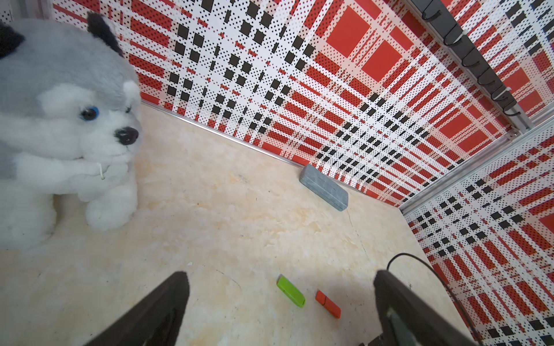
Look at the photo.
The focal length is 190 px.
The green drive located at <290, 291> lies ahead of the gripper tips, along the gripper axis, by 0.16 m.
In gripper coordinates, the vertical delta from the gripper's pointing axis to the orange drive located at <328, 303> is 0.29 m down.
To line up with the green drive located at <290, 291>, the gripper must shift right.
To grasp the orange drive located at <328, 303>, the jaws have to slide right.
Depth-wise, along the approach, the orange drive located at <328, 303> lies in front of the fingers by 0.16 m.
